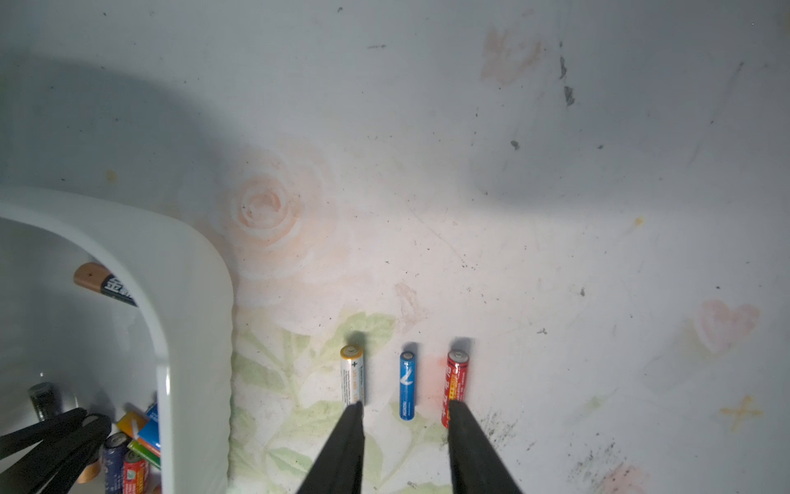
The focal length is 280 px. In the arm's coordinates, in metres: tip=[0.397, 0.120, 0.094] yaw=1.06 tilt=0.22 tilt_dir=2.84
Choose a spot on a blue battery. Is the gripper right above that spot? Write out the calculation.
Blue battery: pixel (407, 357)
Where the gripper would land: (404, 306)
Error right in the image ≈ 0.001 m
Error up in the image ≈ -0.031 m
Image right, in the arm's axes = (cos(yaw), sin(yaw)) = (cos(1.06), sin(1.06)) = (0.489, 0.872)
Image up, in the arm's axes = (-sin(yaw), cos(yaw)) = (-0.872, 0.489)
Move = error right · image right + error up · image up = 0.001 · (0.489, 0.872) + (-0.031) · (-0.872, 0.489) = (0.028, -0.014) m
Target = tip + move = (0.397, 0.120) + (0.028, -0.014) = (0.425, 0.106) m
Length of the move = √(0.028² + (-0.014)²) = 0.031 m
Lined up (within 0.02 m)? 0.031 ≥ 0.02, so no
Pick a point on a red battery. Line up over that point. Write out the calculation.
Red battery: pixel (456, 357)
Where the gripper would land: (404, 306)
Error right in the image ≈ 0.033 m
Error up in the image ≈ -0.030 m
Image right, in the arm's axes = (cos(yaw), sin(yaw)) = (cos(1.06), sin(1.06)) = (0.489, 0.872)
Image up, in the arm's axes = (-sin(yaw), cos(yaw)) = (-0.872, 0.489)
Move = error right · image right + error up · image up = 0.033 · (0.489, 0.872) + (-0.030) · (-0.872, 0.489) = (0.042, 0.014) m
Target = tip + move = (0.397, 0.120) + (0.042, 0.014) = (0.439, 0.134) m
Length of the move = √(0.042² + 0.014²) = 0.044 m
Lined up to begin with (within 0.02 m)? 0.044 ≥ 0.02, so no
